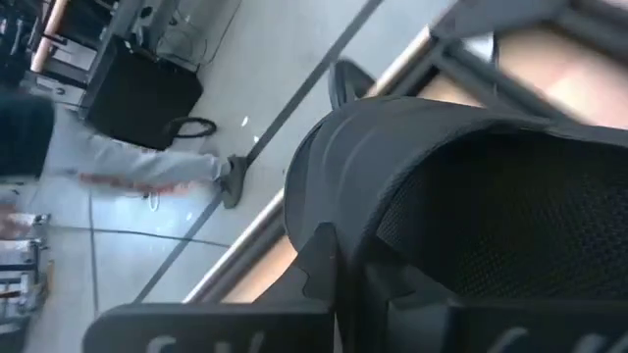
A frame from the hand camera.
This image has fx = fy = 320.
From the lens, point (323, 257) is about 7.8 cm away.
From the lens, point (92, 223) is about 327.9 cm away.
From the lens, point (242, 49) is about 208.0 cm away.
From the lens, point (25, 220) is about 421.0 cm away.
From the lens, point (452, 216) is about 13.9 cm away.
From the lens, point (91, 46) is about 218.5 cm away.
